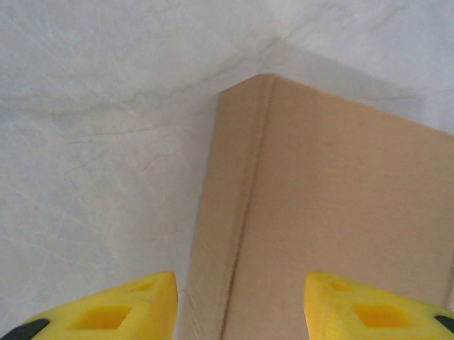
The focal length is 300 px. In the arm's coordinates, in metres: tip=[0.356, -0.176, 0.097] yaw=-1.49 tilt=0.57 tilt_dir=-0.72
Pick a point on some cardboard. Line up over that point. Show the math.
Cardboard: pixel (323, 182)
Where the gripper would land: (181, 231)
Gap right in the image ~ 0.052 m
Gap up in the image ~ 0.029 m
Image right, in the arm's axes = (cos(yaw), sin(yaw)) = (cos(-1.49), sin(-1.49)) = (0.081, -0.997)
Image up, in the arm's axes = (-sin(yaw), cos(yaw)) = (0.997, 0.081)
Move = gap right * image right + gap up * image up = 0.052 * (0.081, -0.997) + 0.029 * (0.997, 0.081) = (0.033, -0.049) m
Goal = tip + move = (0.356, -0.176) + (0.033, -0.049) = (0.389, -0.225) m
Distance to move = sqrt(0.033**2 + (-0.049)**2) = 0.059 m
Already lined up (within 0.02 m)? 0.059 >= 0.02, so no
